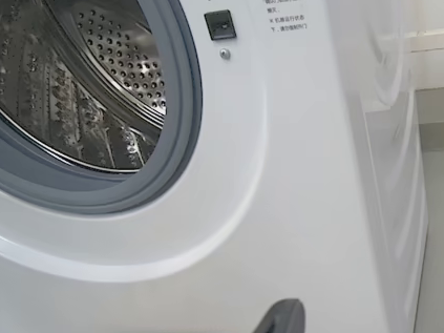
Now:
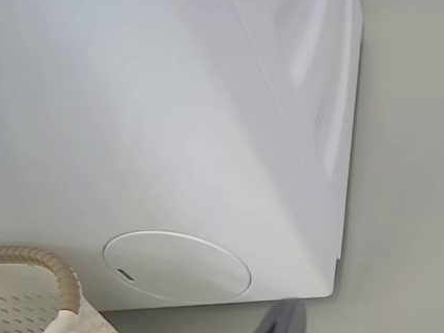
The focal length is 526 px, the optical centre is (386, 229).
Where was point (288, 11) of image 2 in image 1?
[397, 214]
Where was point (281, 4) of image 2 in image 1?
[395, 211]
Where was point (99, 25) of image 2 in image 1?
[327, 216]
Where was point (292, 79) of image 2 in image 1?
[395, 252]
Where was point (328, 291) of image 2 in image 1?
out of view
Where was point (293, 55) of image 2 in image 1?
[397, 238]
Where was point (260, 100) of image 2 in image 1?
[384, 259]
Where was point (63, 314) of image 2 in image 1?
out of view
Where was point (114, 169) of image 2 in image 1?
[300, 289]
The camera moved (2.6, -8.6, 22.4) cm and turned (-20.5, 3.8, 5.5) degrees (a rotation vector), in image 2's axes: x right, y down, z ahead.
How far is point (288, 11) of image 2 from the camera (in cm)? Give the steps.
In image 1: (397, 214)
Lens distortion: small
Corrected for the turn = (397, 214) rotated by (20.5, -3.8, -5.5) degrees = (350, 16)
Disparity in x = 350 - 288 = 62 px
Pixels from centre = 350 - 386 = -36 px
Depth = (focal length * move right - pixels from centre * move ahead) / disparity = (526 * 2.6 - (-36) * 22.4) / 62 = (1367.6 - (-806.4)) / 62 = 2174 / 62 = 35.1 cm
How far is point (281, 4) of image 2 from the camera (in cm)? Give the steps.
In image 1: (395, 211)
Lens distortion: small
Corrected for the turn = (395, 211) rotated by (20.5, -3.8, -5.5) degrees = (348, 13)
Disparity in x = 348 - 281 = 67 px
Pixels from centre = 348 - 386 = -38 px
Depth = (focal length * move right - pixels from centre * move ahead) / disparity = (526 * 2.6 - (-38) * 22.4) / 67 = (1367.6 - (-851.2)) / 67 = 2218.8 / 67 = 33.1 cm
